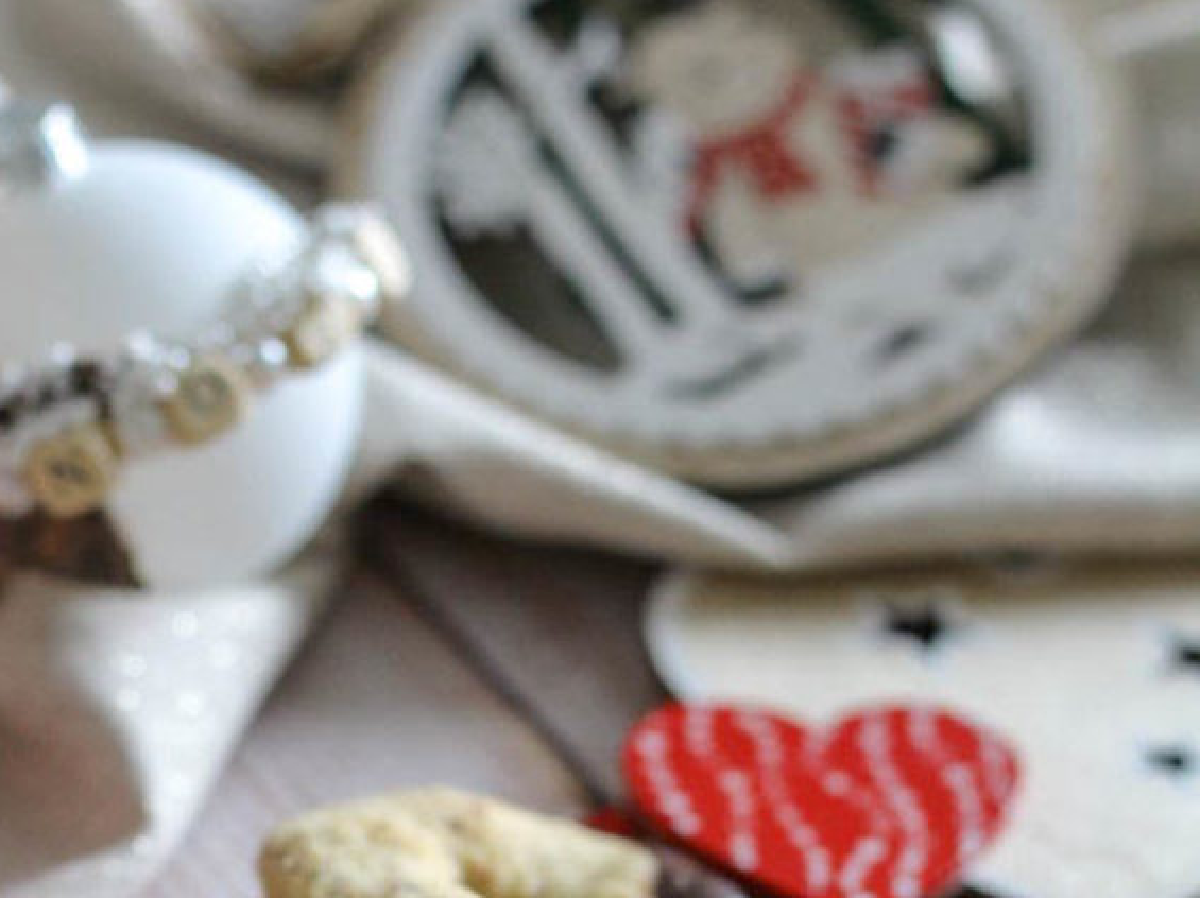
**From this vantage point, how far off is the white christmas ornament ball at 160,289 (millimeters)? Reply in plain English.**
In camera coordinates, the white christmas ornament ball at 160,289 has a depth of 480 mm.

